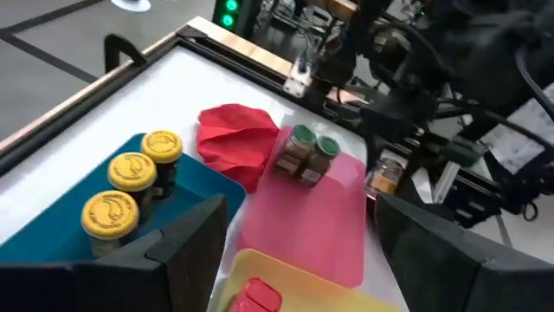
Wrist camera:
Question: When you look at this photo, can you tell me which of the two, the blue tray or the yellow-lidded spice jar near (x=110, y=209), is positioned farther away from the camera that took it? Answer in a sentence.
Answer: Between the yellow-lidded spice jar near (x=110, y=209) and the blue tray, the one that lies farther from the camera is the blue tray.

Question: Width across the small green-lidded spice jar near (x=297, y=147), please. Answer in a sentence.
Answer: The span of the small green-lidded spice jar near (x=297, y=147) from edge to edge is 48 mm.

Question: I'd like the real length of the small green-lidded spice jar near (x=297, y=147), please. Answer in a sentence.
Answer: Measured along its longest side, the small green-lidded spice jar near (x=297, y=147) is about 100 mm.

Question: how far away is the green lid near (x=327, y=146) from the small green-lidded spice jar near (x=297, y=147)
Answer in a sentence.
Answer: The real-world distance between the small green-lidded spice jar near (x=297, y=147) and the green lid near (x=327, y=146) is approximately 52 mm.

